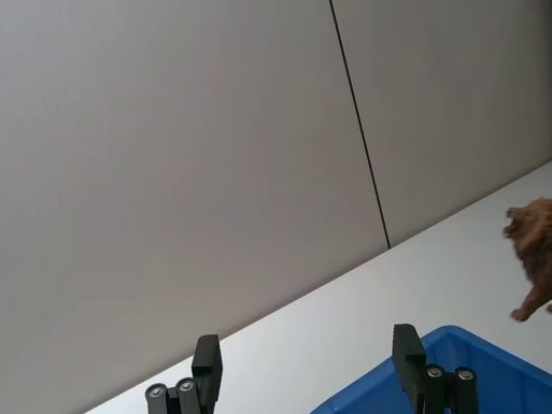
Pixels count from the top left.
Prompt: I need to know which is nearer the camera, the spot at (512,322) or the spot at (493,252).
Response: the spot at (512,322)

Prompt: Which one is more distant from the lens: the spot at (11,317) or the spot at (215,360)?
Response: the spot at (11,317)

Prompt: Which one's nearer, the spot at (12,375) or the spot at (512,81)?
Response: the spot at (12,375)

